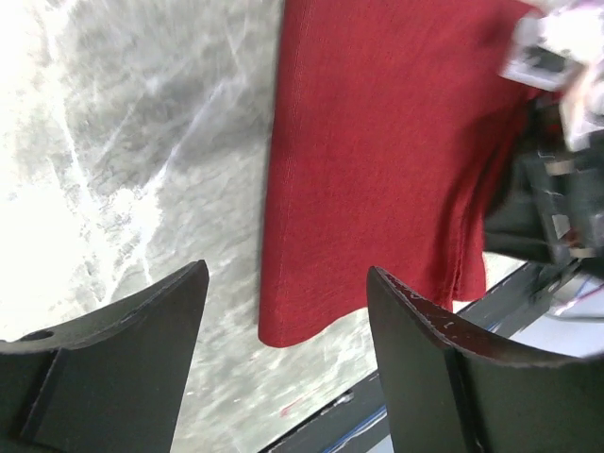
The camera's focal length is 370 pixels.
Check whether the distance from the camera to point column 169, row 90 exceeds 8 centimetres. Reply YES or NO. YES
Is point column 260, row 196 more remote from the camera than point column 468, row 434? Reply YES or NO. YES
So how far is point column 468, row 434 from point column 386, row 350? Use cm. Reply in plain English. Measured point to point, point column 468, row 434 and point column 386, row 350 are 5.0 centimetres apart.
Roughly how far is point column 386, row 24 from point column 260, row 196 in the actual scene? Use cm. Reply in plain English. Measured point to point, point column 386, row 24 and point column 260, row 196 are 13.1 centimetres apart.
